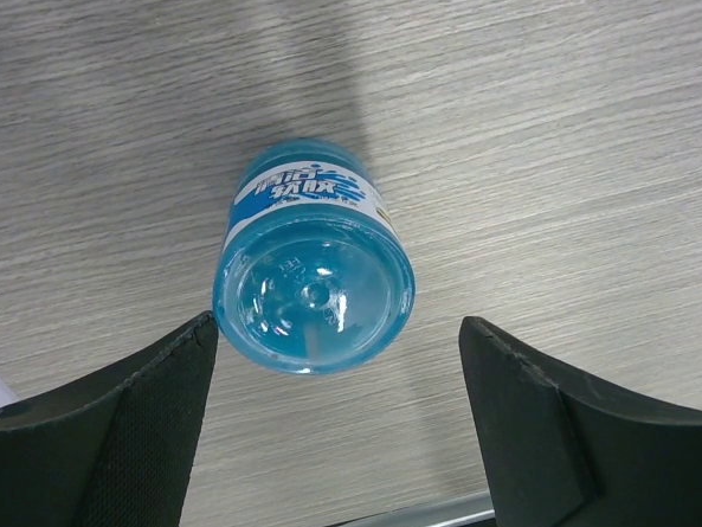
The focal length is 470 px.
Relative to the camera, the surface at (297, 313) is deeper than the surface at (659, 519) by 8 cm.
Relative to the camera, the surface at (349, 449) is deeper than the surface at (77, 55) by 14 cm.
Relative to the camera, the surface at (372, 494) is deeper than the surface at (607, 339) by 6 cm.
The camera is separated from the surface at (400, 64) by 18 cm.
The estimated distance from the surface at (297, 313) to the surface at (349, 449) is 20 cm.
